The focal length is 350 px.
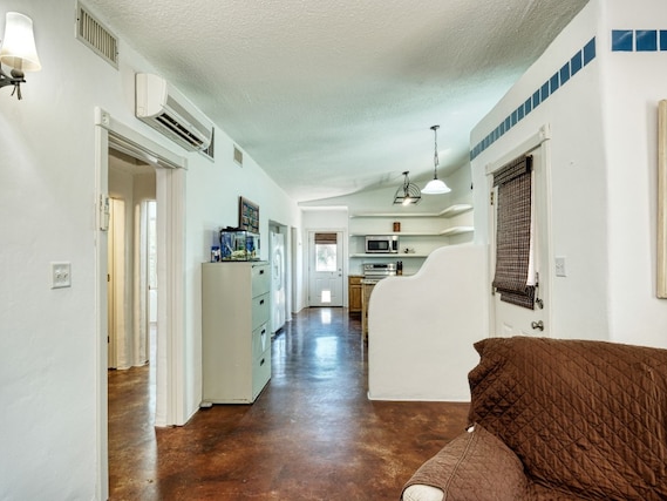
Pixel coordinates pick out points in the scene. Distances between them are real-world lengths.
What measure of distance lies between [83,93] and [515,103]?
2.59 m

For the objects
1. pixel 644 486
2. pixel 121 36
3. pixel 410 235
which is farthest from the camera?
pixel 410 235

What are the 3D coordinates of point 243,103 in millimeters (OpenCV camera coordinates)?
(-722, -1179, 2864)

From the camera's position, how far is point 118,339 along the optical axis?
13.6ft

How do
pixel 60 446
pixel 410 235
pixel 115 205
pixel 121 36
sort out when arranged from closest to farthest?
pixel 60 446, pixel 121 36, pixel 115 205, pixel 410 235

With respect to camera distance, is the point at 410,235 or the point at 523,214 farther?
the point at 410,235

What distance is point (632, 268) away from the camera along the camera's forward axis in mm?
1548

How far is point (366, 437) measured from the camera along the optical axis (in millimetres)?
2540

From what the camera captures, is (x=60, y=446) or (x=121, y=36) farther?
(x=121, y=36)

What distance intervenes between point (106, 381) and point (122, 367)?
8.55ft

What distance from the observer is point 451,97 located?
3114 millimetres

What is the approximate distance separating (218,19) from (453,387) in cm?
324

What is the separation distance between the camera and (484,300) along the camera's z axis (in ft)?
10.0

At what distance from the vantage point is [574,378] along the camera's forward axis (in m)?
1.31

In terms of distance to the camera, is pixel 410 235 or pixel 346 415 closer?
pixel 346 415

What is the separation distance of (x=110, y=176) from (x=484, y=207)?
3.86m

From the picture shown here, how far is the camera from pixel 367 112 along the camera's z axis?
3215 millimetres

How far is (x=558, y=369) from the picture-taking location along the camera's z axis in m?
1.35

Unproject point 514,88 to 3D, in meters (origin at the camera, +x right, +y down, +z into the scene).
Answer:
(1.28, -1.14, 2.45)

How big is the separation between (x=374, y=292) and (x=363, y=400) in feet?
3.19

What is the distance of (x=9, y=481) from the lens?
138 cm

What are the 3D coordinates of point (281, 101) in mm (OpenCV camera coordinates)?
(-409, -1192, 2839)

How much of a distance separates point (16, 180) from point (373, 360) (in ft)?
8.96
